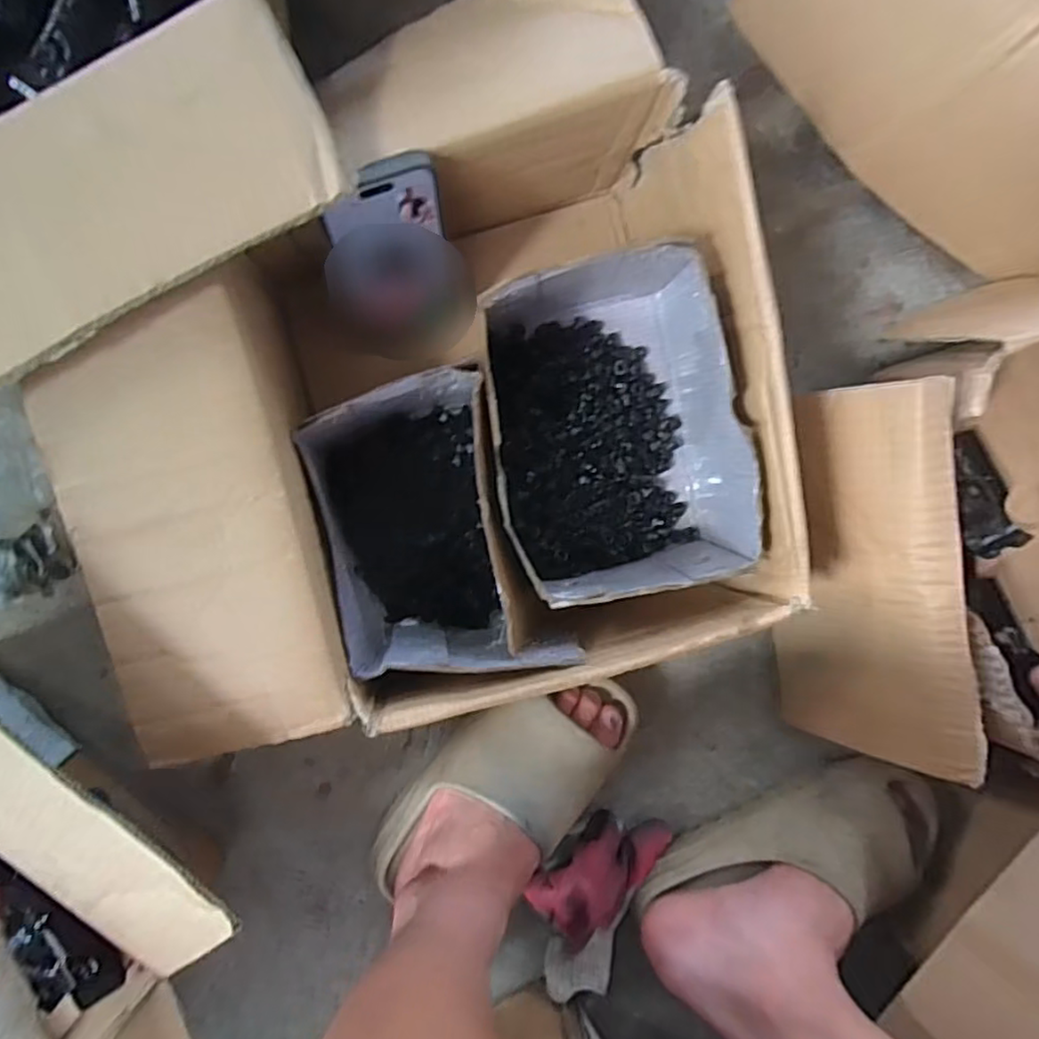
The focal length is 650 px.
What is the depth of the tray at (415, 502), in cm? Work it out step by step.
Endpoints: (387, 384), (495, 673)
Real size ≈ 21.7 cm
Size in pixels = √((495 - 387)² + (673 - 384)²) = 309 px
Depth = focal length · real size / size in pixels = 650 · 21.7 / 309 = 45.6 cm
